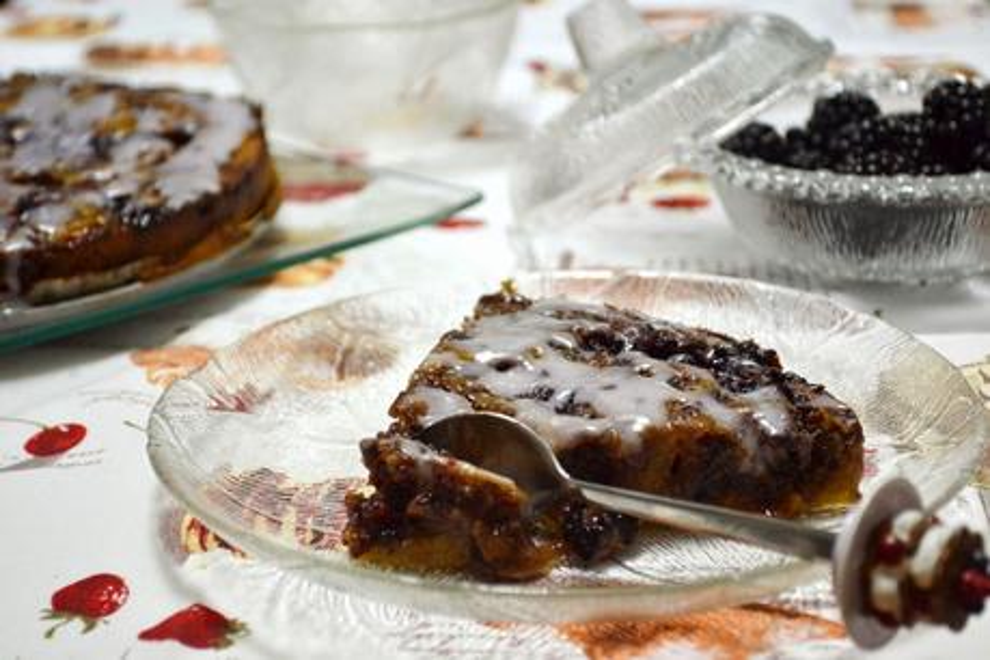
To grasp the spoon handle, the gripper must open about 6 mm.
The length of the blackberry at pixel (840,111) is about 23 mm.
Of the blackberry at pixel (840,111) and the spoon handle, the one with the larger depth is the blackberry.
